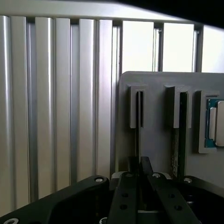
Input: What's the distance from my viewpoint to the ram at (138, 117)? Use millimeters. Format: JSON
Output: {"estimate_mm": 147}
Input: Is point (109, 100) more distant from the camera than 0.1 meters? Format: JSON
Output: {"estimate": true}
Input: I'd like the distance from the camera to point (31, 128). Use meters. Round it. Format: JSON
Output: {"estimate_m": 0.18}
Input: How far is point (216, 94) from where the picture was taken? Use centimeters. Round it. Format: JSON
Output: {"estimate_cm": 16}
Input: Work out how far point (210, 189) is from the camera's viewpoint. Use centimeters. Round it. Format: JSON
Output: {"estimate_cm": 9}
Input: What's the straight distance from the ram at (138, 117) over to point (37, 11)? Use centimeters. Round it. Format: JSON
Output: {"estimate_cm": 13}
